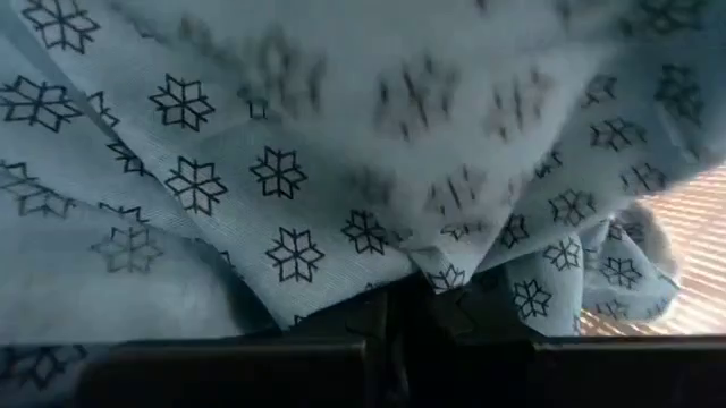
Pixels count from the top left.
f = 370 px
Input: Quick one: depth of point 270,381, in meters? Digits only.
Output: 0.035
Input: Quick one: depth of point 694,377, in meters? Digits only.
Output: 0.035
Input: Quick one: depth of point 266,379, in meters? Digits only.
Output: 0.035
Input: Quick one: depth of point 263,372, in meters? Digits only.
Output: 0.035
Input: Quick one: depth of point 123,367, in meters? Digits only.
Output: 0.035
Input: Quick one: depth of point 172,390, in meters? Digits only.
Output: 0.036
